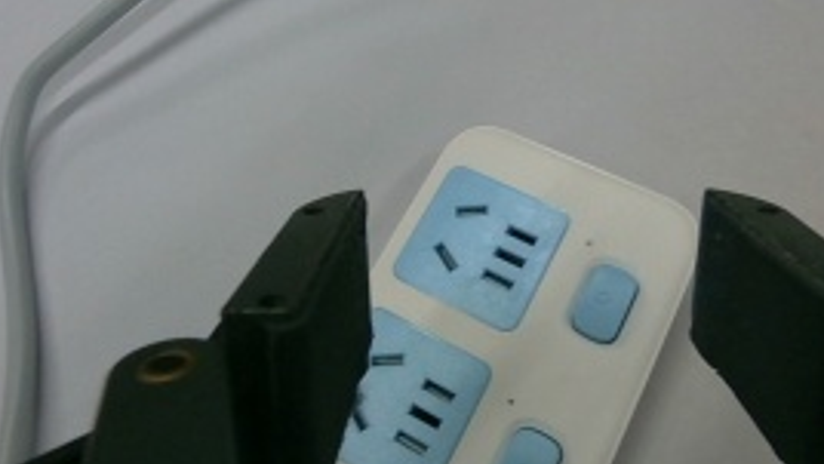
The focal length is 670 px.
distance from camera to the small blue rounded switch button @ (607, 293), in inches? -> approximately 6.3 in
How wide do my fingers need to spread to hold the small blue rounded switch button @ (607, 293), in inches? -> approximately 0.5 in
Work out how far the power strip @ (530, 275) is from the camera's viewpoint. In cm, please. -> approximately 16.3 cm
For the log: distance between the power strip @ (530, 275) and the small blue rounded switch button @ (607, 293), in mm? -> approximately 19 mm
